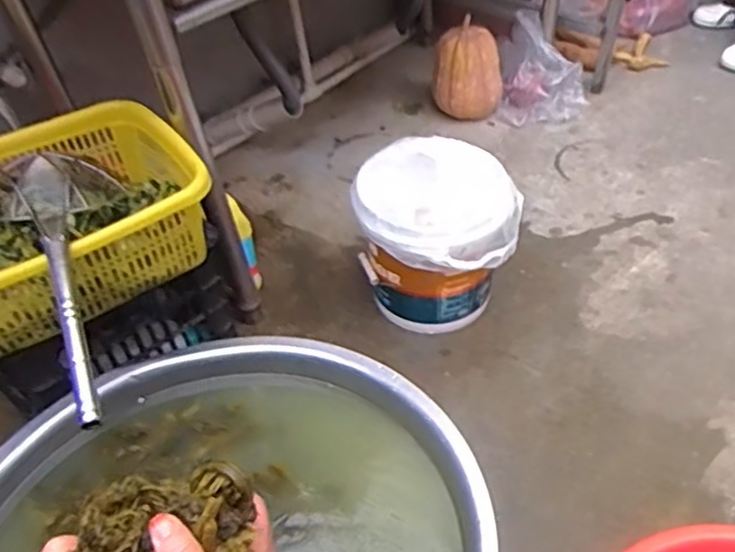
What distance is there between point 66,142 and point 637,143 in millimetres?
1251

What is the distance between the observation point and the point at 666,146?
160.2cm

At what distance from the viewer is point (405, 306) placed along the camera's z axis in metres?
1.204

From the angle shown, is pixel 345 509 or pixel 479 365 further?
pixel 479 365

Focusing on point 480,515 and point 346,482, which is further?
point 346,482

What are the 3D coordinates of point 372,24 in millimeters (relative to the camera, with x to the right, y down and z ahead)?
(24, -702, 1965)

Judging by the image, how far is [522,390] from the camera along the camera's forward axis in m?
1.122

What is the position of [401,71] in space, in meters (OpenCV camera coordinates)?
(0.106, -0.574, 1.957)

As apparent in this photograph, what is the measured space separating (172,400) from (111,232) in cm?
28.5

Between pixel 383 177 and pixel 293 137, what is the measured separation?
1.853 feet

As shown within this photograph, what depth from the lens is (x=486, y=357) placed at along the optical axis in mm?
1176

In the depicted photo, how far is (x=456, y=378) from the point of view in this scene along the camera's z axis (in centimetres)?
114.6

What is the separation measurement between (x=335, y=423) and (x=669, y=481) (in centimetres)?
52.1

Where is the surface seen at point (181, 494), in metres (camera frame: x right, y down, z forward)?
(-0.125, 0.150, 0.463)

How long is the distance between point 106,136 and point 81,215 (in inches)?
6.75

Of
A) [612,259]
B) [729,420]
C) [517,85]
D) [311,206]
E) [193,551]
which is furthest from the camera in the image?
[517,85]

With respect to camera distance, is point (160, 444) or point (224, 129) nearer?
point (160, 444)

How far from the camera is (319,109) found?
1767 millimetres

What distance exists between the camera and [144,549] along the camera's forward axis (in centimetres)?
43.1

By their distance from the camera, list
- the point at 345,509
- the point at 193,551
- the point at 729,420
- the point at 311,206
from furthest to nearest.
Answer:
1. the point at 311,206
2. the point at 729,420
3. the point at 345,509
4. the point at 193,551

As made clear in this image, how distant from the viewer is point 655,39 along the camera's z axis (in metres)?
1.939

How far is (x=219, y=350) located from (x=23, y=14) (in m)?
0.610

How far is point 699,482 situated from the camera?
0.959m
